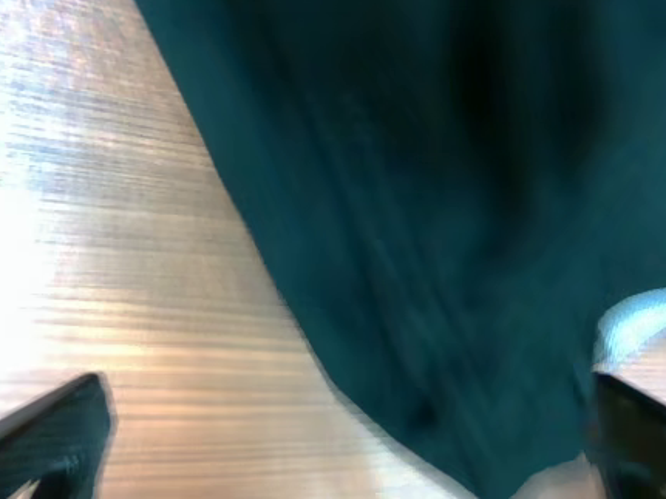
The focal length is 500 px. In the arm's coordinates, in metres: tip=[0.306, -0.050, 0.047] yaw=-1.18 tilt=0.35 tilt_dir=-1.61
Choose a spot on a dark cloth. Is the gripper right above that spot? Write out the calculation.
Dark cloth: at (496, 167)
Going straight down, the gripper lands at: (279, 219)
Error right in the image ≈ 0.071 m
Error up in the image ≈ 0.007 m
Image right, in the arm's axes = (cos(yaw), sin(yaw)) = (cos(-1.18), sin(-1.18)) = (0.381, -0.925)
Image up, in the arm's axes = (-sin(yaw), cos(yaw)) = (0.925, 0.381)
Move = error right * image right + error up * image up = 0.071 * (0.381, -0.925) + 0.007 * (0.925, 0.381) = (0.034, -0.063) m
New position = tip + move = (0.306, -0.050) + (0.034, -0.063) = (0.340, -0.113) m
Length of the move = sqrt(0.034^2 + (-0.063)^2) = 0.072 m
Lined up (within 0.02 m)? 0.072 >= 0.02, so no
